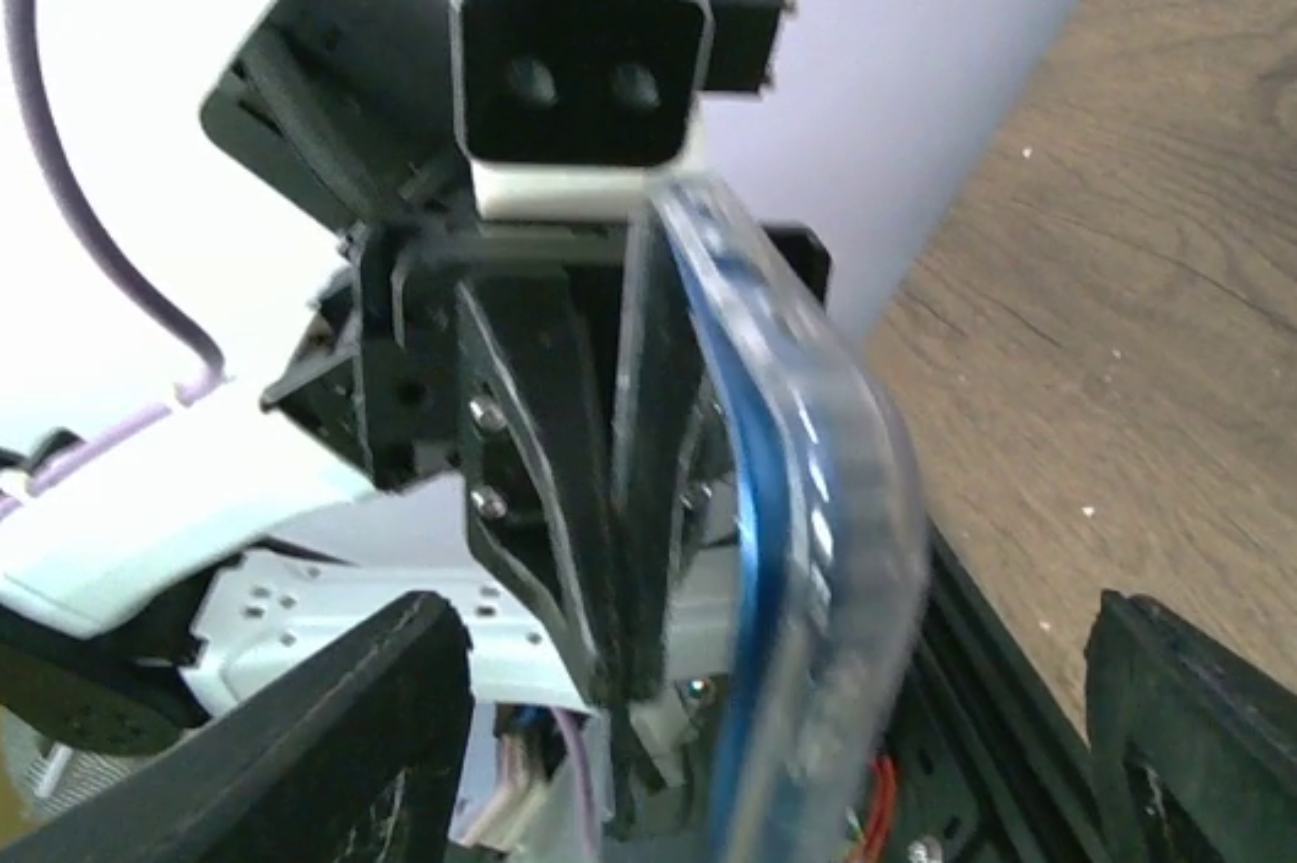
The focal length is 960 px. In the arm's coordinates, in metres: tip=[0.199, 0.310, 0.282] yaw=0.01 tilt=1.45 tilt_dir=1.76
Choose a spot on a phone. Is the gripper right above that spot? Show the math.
Phone: at (834, 533)
Spot straight below the gripper: below the picture
Error right in the picture ≈ 0.026 m
Error up in the picture ≈ -0.008 m, ignoring height (the point only appears above the landing spot because of the viewpoint)
Picture right, in the arm's axes = (cos(yaw), sin(yaw)) = (cos(0.01), sin(0.01)) = (1.000, 0.010)
Picture up, in the arm's axes = (-sin(yaw), cos(yaw)) = (-0.010, 1.000)
Move = error right · picture right + error up · picture up = 0.026 · (1.000, 0.010) + (-0.008) · (-0.010, 1.000) = (0.026, -0.008) m
Goal = tip + move = (0.199, 0.310) + (0.026, -0.008) = (0.225, 0.302) m
Length of the move = √(0.026² + (-0.008)²) = 0.027 m
Lined up (within 0.02 m)? 0.027 ≥ 0.02, so no
